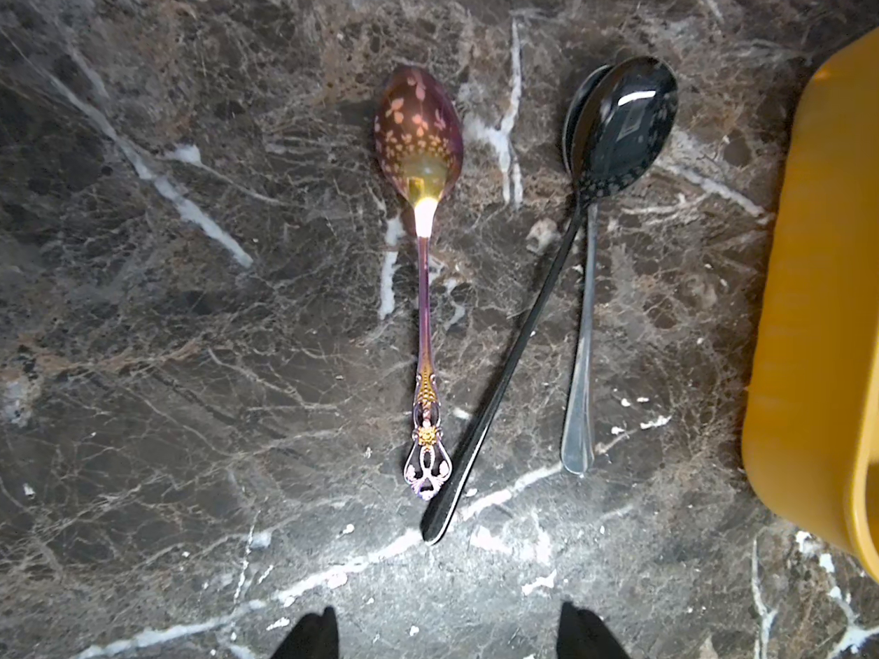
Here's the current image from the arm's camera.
To put a marker next to the rainbow-tinted spoon seen at (416,126) on the side farthest from the black spoon seen at (626,117), should it go on the left or right of the rainbow-tinted spoon seen at (416,126) in the photo?
a: right
b: left
Answer:
b
Tap the black spoon seen at (626,117) on its left side, camera view. Does the black spoon seen at (626,117) end up closer or farther, relative to the rainbow-tinted spoon seen at (416,126)?
a: farther
b: closer
Answer:
a
